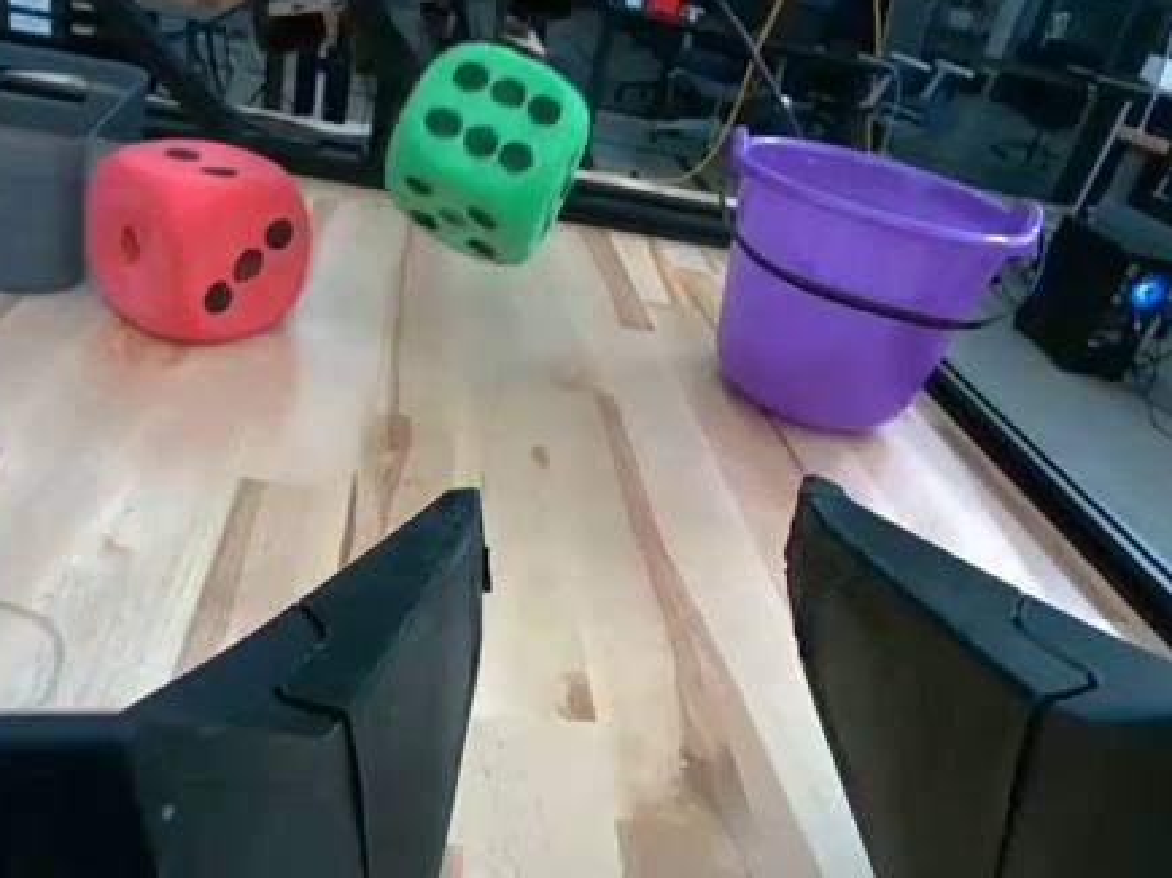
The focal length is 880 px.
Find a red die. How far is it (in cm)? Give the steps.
Position in the image: (198, 214)
Endpoints: (87, 241), (308, 241)
Size in pixels = 308 − 87 = 221 px
Real size ≈ 10.4 cm
Distance = focal length × real size ÷ size in pixels = 880 × 10.4 ÷ 221 = 41.4 cm
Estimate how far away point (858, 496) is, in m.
0.445
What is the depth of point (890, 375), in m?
0.464
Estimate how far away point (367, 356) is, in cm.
46.5
